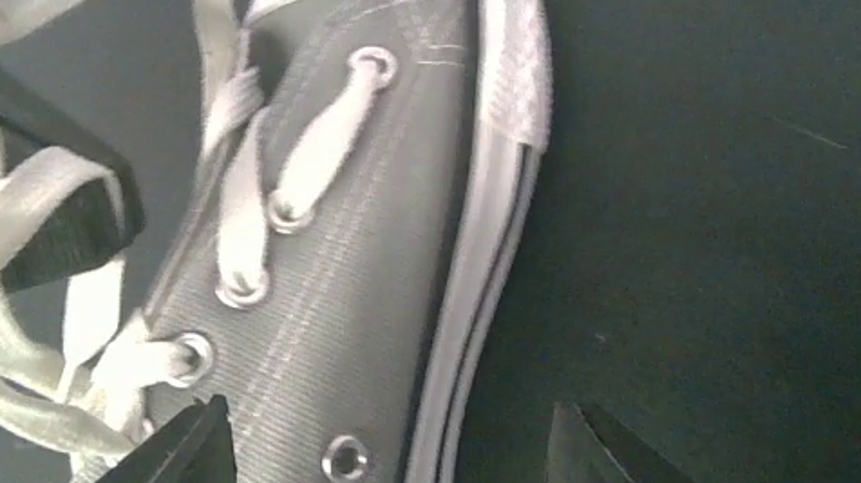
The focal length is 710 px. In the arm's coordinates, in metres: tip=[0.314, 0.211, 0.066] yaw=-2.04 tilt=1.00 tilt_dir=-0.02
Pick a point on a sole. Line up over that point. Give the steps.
Sole: at (505, 156)
Going straight down, the gripper lands at: (559, 460)
Gap right in the picture ≈ 0.004 m
Gap up in the picture ≈ 0.057 m
Picture right, in the arm's axes = (cos(yaw), sin(yaw)) = (cos(-2.04), sin(-2.04)) = (-0.452, -0.892)
Picture up, in the arm's axes = (-sin(yaw), cos(yaw)) = (0.892, -0.452)
Move = gap right × picture right + gap up × picture up = 0.004 × (-0.452, -0.892) + 0.057 × (0.892, -0.452) = (0.049, -0.029) m
New position = tip + move = (0.314, 0.211) + (0.049, -0.029) = (0.363, 0.182) m
Distance to move = √(0.049² + (-0.029)²) = 0.057 m
Lined up to begin with (within 0.02 m)? 0.057 ≥ 0.02, so no
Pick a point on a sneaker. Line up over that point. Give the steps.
Sneaker: at (375, 111)
Going straight down, the gripper lands at: (559, 460)
Gap right in the picture ≈ -0.012 m
Gap up in the picture ≈ 0.061 m
Picture right, in the arm's axes = (cos(yaw), sin(yaw)) = (cos(-2.04), sin(-2.04)) = (-0.452, -0.892)
Picture up, in the arm's axes = (-sin(yaw), cos(yaw)) = (0.892, -0.452)
Move = gap right × picture right + gap up × picture up = -0.012 × (-0.452, -0.892) + 0.061 × (0.892, -0.452) = (0.060, -0.017) m
New position = tip + move = (0.314, 0.211) + (0.060, -0.017) = (0.374, 0.194) m
Distance to move = √(0.060² + (-0.017)²) = 0.062 m
Lined up to begin with (within 0.02 m)? 0.062 ≥ 0.02, so no
